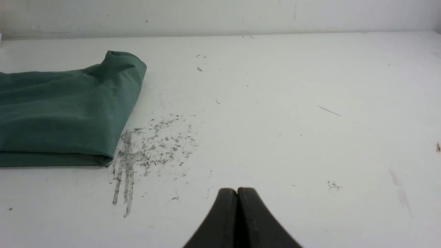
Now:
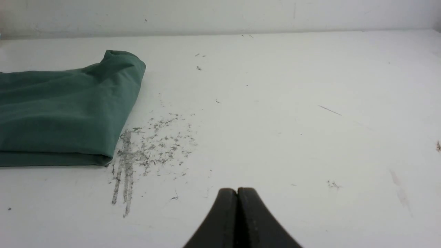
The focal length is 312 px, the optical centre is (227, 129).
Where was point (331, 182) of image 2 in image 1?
[331, 183]
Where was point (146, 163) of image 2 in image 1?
[146, 163]
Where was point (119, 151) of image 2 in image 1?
[120, 152]
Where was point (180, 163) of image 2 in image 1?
[181, 163]
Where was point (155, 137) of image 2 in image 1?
[155, 138]
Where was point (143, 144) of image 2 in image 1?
[144, 145]
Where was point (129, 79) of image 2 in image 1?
[130, 79]
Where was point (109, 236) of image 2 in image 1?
[110, 236]
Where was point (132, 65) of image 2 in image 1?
[133, 66]
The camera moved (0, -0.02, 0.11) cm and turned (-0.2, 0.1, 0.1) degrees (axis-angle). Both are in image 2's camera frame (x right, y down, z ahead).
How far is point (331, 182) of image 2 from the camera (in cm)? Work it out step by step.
Match in image 1: (331, 183)
Lens distortion: small
Corrected for the turn = (331, 183) rotated by (0.2, -0.1, -0.1) degrees = (330, 182)
Parallax in x = 330 - 331 = -1 px, too small to triangulate
Estimated depth ≈ 32.6 cm
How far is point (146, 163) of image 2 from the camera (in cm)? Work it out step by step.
Match in image 1: (146, 163)
Lens distortion: small
Corrected for the turn = (146, 163) rotated by (0.2, -0.1, -0.1) degrees = (146, 162)
Parallax in y = 162 - 163 = -1 px, too small to triangulate
Estimated depth ≈ 35.1 cm
